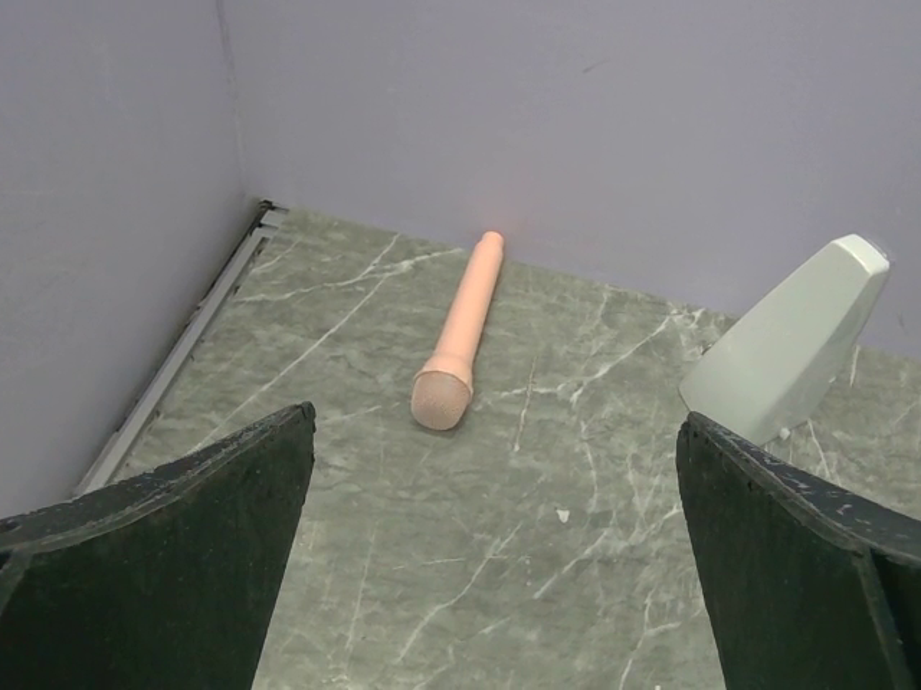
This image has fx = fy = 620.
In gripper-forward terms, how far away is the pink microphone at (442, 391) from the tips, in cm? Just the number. 20.2
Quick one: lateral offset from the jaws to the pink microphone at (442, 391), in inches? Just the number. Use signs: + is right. -2.2
